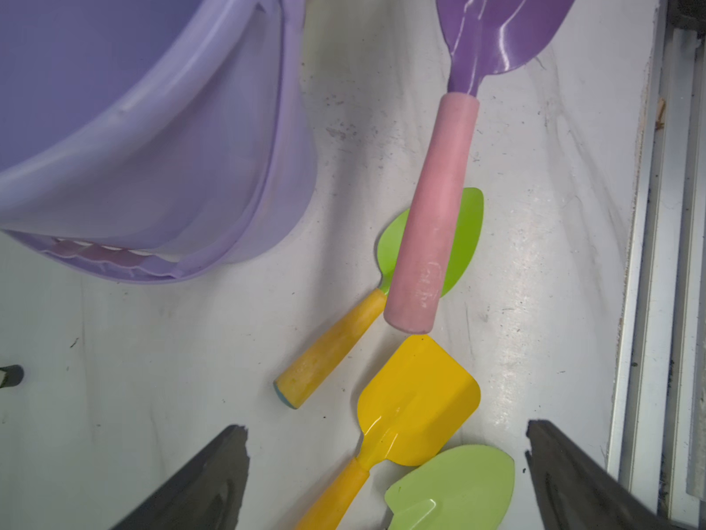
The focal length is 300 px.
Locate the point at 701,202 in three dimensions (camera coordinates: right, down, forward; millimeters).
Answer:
(307, -51, 241)

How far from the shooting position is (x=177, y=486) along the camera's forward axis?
0.225 ft

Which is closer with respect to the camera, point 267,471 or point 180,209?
point 180,209

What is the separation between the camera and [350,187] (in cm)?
26.5

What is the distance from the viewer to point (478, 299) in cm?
24.2

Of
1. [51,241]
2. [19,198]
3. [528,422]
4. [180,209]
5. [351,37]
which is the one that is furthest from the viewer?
[351,37]

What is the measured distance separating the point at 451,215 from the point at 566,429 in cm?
20.6

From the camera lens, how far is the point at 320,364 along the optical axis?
0.729 feet

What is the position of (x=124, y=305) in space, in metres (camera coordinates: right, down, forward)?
(-0.192, 0.032, 0.262)

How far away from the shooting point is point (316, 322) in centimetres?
24.9

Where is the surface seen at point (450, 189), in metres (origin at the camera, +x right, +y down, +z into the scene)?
(0.045, -0.032, 0.132)

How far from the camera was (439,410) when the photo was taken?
22.5 centimetres

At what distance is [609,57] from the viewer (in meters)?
0.269

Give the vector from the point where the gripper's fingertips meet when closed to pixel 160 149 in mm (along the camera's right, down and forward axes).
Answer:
(-71, -87, 10)

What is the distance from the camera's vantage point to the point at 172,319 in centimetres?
25.8

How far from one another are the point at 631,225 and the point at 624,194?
27 mm

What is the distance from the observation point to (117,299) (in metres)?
0.264

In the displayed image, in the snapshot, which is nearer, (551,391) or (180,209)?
(180,209)

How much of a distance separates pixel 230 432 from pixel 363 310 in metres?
0.158

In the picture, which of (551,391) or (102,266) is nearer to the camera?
(102,266)

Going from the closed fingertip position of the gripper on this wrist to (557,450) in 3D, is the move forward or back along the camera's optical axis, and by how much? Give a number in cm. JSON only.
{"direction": "back", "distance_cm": 2.1}

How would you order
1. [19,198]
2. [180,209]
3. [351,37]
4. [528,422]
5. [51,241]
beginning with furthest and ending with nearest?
[351,37], [528,422], [51,241], [180,209], [19,198]

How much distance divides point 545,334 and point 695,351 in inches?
4.77

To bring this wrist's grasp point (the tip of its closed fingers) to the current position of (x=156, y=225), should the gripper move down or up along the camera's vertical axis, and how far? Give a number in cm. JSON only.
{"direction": "up", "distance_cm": 6.7}

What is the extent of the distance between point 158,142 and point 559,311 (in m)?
0.281

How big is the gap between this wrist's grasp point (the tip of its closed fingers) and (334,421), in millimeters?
156
